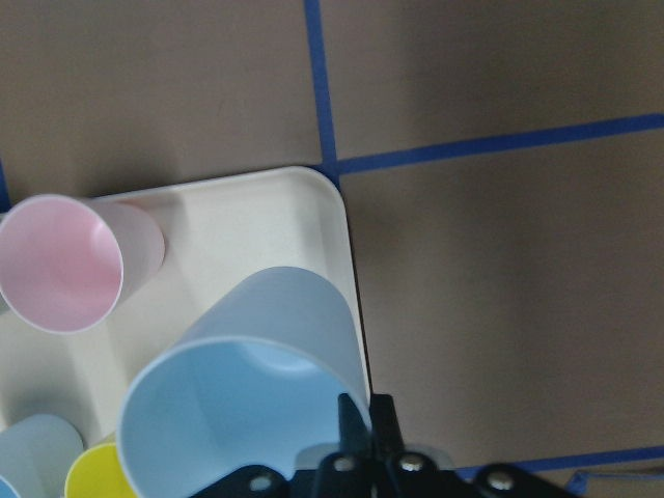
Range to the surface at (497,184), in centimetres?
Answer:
Maybe 32.8 cm.
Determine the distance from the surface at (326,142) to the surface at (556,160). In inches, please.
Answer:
I get 6.1 in.
